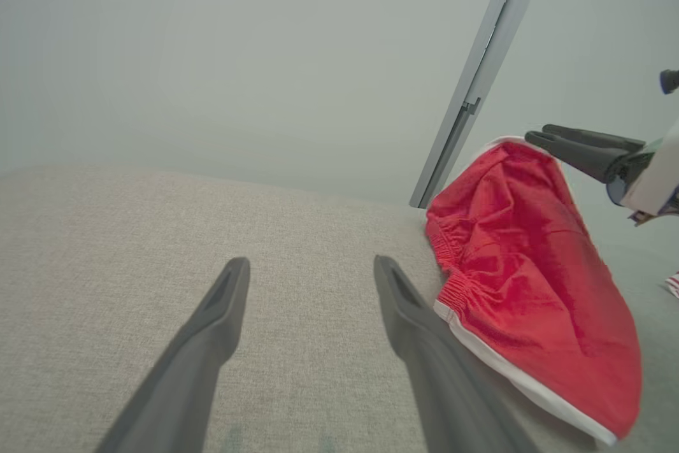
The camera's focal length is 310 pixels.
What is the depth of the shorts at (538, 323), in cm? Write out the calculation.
Physical size ≈ 25.1 cm
Edges: (465, 169), (592, 436)
Apparent size = √((592 - 465)² + (436 - 169)²) = 296 px
Distance = focal length · physical size / apparent size = 310 · 25.1 / 296 = 26.3 cm
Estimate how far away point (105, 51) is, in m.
0.535
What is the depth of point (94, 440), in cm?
14.2
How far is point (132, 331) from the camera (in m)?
0.189
